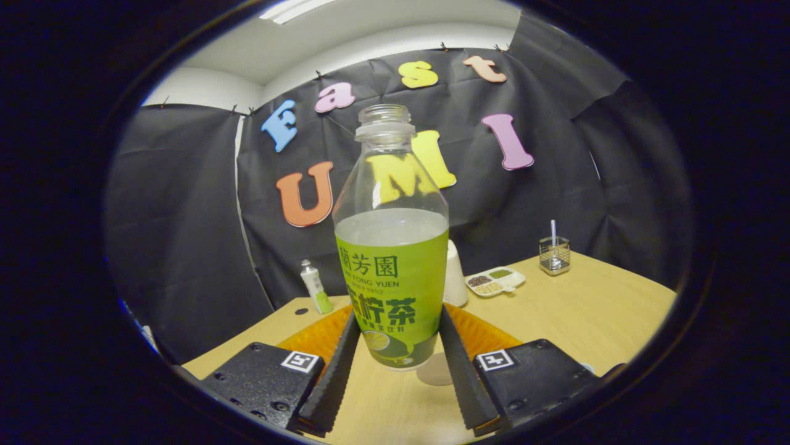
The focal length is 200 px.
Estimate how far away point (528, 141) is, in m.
0.653
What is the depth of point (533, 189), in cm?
67.1
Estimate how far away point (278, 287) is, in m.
0.787
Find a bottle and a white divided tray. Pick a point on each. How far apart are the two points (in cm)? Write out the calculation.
Bottle: pixel (390, 218), depth ≈ 9.0 cm
White divided tray: pixel (495, 282), depth ≈ 50.2 cm
Difference in the image plane ≈ 33.1 cm
Depth difference = 50.2 − 9.0 = 41.2 cm
Straight-line distance = √(difference in the image plane² + depth difference²) = √(33.1² + 41.2²) = 52.8 cm
